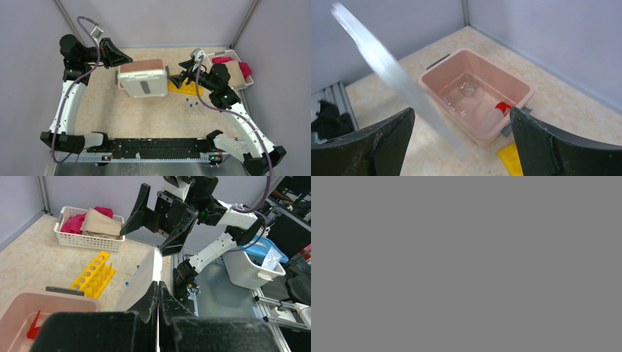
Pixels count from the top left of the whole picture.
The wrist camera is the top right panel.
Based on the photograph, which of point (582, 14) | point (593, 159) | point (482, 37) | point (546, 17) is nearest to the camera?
point (593, 159)

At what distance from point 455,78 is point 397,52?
40.0 cm

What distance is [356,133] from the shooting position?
0.281 feet

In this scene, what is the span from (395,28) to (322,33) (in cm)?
27.0

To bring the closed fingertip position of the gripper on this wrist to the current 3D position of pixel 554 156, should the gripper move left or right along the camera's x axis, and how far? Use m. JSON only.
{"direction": "right", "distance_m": 0.047}

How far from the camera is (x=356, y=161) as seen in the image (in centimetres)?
6.9

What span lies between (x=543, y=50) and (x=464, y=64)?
13.26 inches

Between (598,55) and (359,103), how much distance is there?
87.2 centimetres

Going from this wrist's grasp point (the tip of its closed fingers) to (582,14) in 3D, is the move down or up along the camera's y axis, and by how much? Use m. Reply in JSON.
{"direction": "up", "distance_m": 0.245}

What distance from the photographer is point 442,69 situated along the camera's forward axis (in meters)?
0.534

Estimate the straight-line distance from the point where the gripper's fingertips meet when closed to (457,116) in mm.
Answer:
243

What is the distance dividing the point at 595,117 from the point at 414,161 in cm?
58.3

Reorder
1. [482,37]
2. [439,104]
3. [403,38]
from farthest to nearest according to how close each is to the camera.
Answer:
[482,37], [403,38], [439,104]

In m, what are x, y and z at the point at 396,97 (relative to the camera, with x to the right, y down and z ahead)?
(-0.280, 0.035, 0.632)

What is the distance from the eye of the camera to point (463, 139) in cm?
49.9

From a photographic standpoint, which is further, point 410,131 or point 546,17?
point 546,17

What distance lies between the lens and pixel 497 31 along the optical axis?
2.637ft

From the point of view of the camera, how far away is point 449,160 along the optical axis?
1.516ft

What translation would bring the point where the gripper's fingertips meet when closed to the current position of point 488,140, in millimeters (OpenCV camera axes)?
(53, 93, 201)

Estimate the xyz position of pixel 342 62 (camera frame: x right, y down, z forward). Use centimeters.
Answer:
(-54.2, -11.6, 68.5)

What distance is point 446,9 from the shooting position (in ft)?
2.746

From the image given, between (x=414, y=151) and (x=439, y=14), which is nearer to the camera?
(x=414, y=151)

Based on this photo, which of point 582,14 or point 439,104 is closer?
point 439,104

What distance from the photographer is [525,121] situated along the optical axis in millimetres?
113

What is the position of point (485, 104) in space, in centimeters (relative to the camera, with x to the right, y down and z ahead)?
(6.9, 5.6, 57.2)

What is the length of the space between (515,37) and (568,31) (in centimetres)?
23.7

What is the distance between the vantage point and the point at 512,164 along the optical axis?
1.404ft
